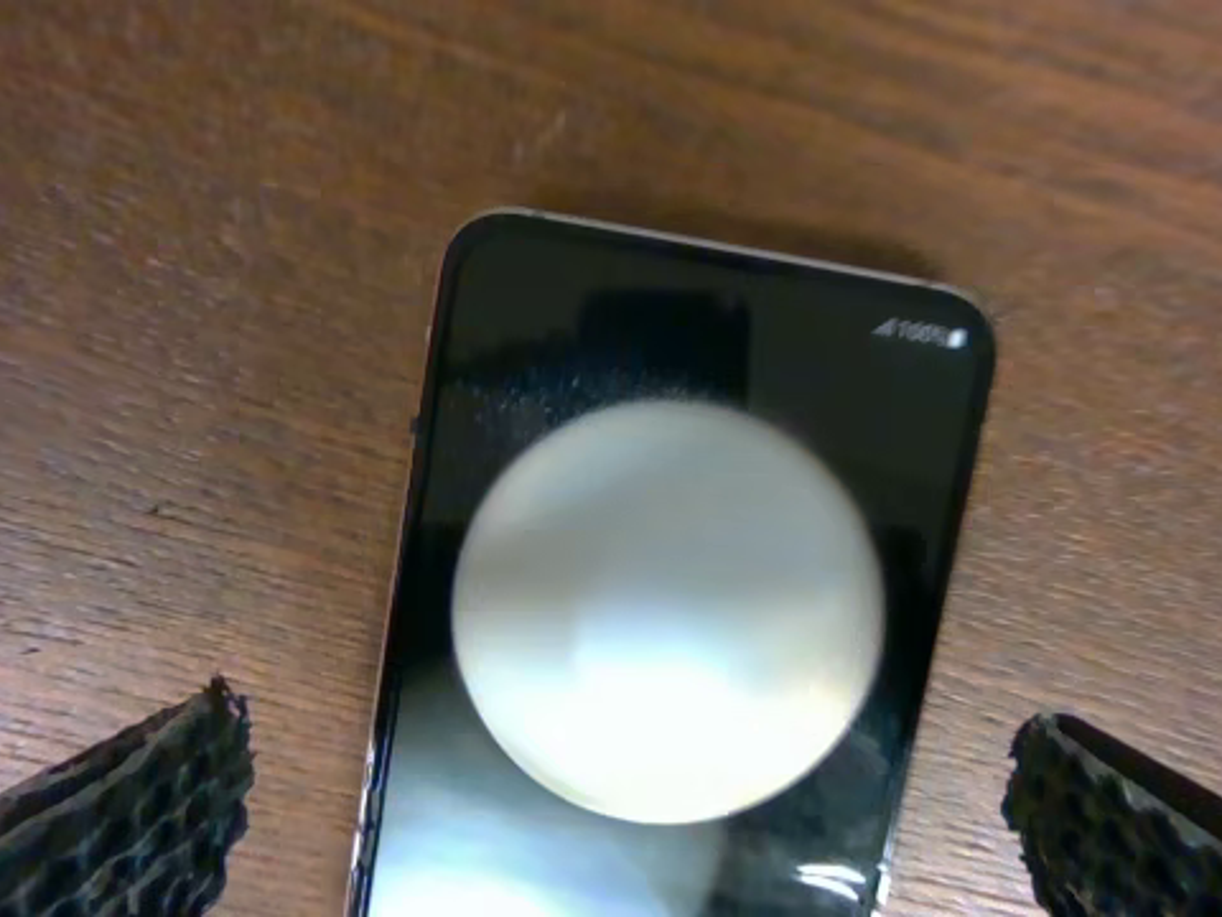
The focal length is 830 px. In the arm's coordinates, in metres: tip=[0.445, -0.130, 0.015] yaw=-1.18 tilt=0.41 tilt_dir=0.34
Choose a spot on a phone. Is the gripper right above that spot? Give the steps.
Phone: pixel (604, 317)
Where the gripper would land: (638, 701)
Gap right in the image ≈ -0.005 m
Gap up in the image ≈ 0.052 m
Image right, in the arm's axes = (cos(yaw), sin(yaw)) = (cos(-1.18), sin(-1.18)) = (0.381, -0.925)
Image up, in the arm's axes = (-sin(yaw), cos(yaw)) = (0.925, 0.381)
Move = gap right · image right + gap up · image up = -0.005 · (0.381, -0.925) + 0.052 · (0.925, 0.381) = (0.046, 0.024) m
New position = tip + move = (0.445, -0.130) + (0.046, 0.024) = (0.491, -0.106) m
Length of the move = √(0.046² + 0.024²) = 0.052 m
Lined up (within 0.02 m)? 0.052 ≥ 0.02, so no
